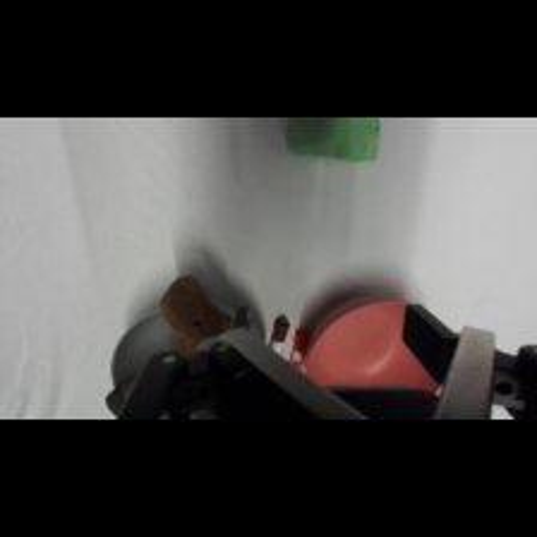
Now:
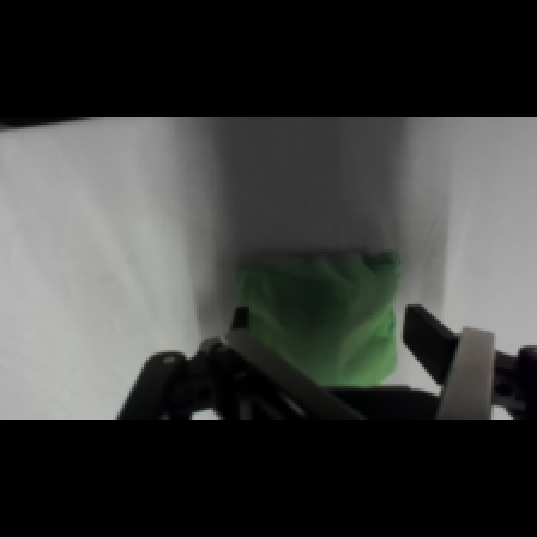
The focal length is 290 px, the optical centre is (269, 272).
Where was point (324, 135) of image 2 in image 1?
out of view
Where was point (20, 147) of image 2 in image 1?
out of view
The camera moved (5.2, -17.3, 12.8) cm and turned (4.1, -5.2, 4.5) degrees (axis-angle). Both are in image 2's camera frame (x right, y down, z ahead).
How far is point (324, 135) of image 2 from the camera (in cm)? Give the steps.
In image 1: out of view, so can't triangulate
Depth ≈ 15.5 cm
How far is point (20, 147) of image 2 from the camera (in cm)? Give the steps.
In image 1: out of view, so can't triangulate
Depth ≈ 15.4 cm
